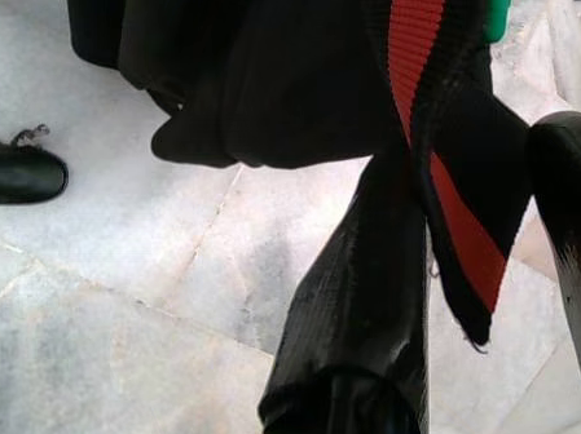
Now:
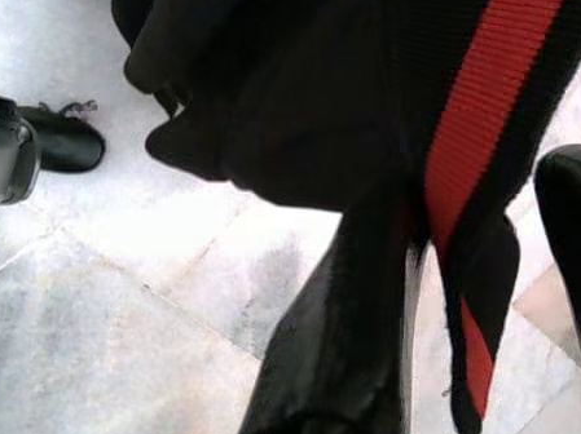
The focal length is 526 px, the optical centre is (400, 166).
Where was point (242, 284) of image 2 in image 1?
[237, 282]
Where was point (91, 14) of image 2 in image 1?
[22, 36]
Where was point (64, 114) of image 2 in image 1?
[16, 144]
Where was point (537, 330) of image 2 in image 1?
[538, 273]
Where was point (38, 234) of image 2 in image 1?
[16, 270]
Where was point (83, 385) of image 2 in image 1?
[96, 410]
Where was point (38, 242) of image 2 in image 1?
[19, 278]
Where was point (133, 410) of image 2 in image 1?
[152, 424]
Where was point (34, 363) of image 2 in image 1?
[40, 398]
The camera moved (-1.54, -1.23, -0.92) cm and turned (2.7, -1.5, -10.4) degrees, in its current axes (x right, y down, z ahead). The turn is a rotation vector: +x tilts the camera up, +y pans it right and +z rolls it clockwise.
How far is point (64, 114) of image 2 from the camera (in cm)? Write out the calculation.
Same point in image 1: (16, 144)
Lens distortion: small
Corrected for the turn = (16, 144) rotated by (-2.7, 1.5, 10.4) degrees = (46, 103)
Shift in x = 46 - 64 = -18 px
Pixels from centre = 46 - 400 = -354 px
Depth = (focal length × move right - pixels from centre × move ahead) / shift = (526 × (-1.54) - (-354) × (-0.92)) / (-18) = (-810.04 - 325.68) / (-18) = -1135.72 / (-18) = 63.1 cm
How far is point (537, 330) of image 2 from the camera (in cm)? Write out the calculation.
Same point in image 1: (538, 273)
Lens distortion: small
Corrected for the turn = (538, 273) rotated by (-2.7, 1.5, 10.4) degrees = (530, 325)
Shift in x = 530 - 537 = -7 px, too small to triangulate
Depth ≈ 95.5 cm
